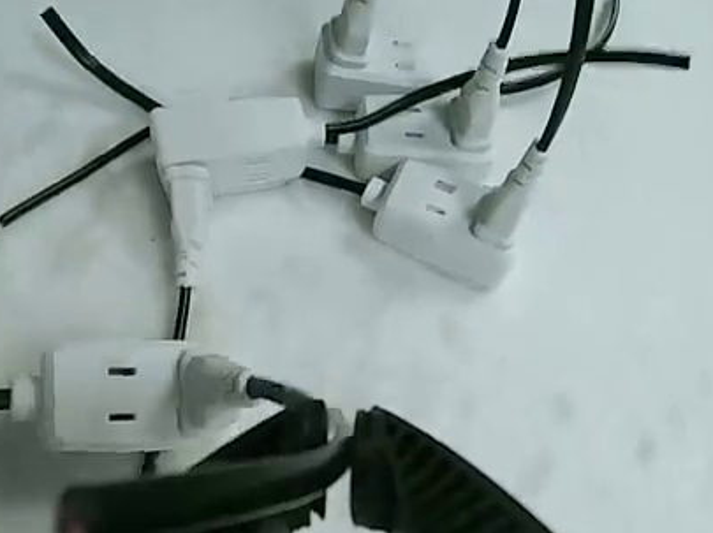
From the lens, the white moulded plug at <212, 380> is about 0.19 m away.
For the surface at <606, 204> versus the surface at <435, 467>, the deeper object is the surface at <606, 204>.
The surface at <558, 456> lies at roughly 0.25 m from the camera.
